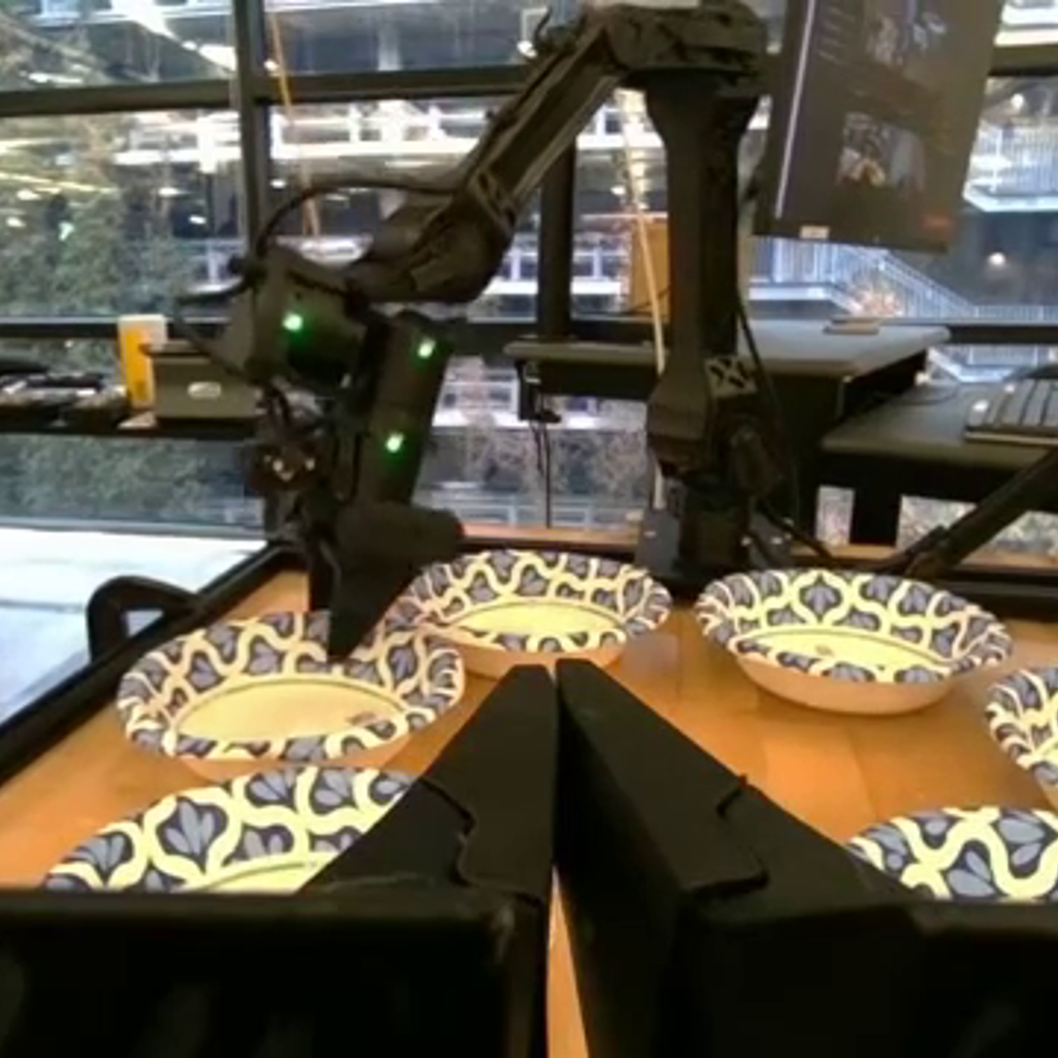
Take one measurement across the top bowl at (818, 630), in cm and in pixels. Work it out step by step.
Actual size: about 17.5 cm
Opposite edges: (715, 642), (1009, 642)
Size in the image = 1009 - 715 = 294 px
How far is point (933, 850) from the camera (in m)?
0.36
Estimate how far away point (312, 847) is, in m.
0.40
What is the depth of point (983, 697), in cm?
57.0
